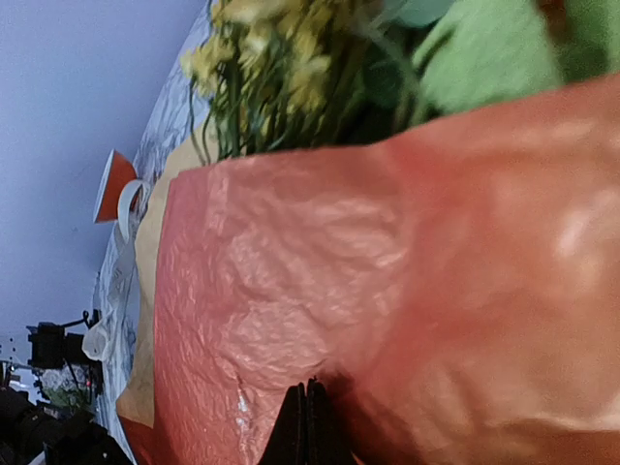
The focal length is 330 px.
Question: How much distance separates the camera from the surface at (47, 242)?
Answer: 617 mm or so.

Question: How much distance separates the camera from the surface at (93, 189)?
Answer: 624 mm or so.

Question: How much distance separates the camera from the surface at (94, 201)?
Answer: 635 mm or so.

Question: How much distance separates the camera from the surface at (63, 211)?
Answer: 609 mm or so.

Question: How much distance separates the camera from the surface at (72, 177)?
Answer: 590 mm or so.

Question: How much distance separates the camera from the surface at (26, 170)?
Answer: 529 mm or so.

